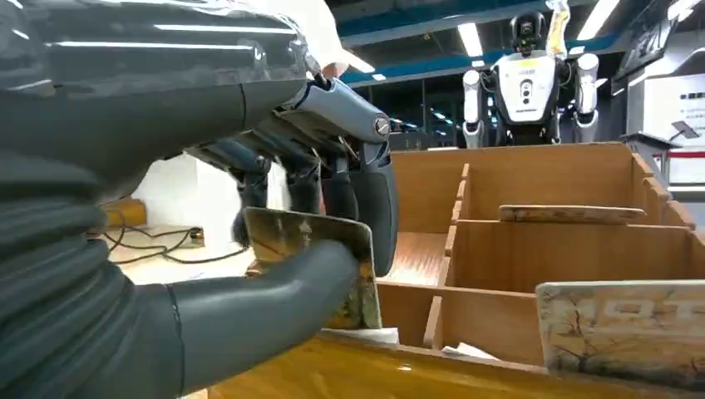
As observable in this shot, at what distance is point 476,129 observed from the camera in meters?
2.01

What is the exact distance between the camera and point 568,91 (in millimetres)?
1921

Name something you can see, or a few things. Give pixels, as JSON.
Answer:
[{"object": "gold card", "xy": [308, 232]}]

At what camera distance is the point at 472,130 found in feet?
6.64
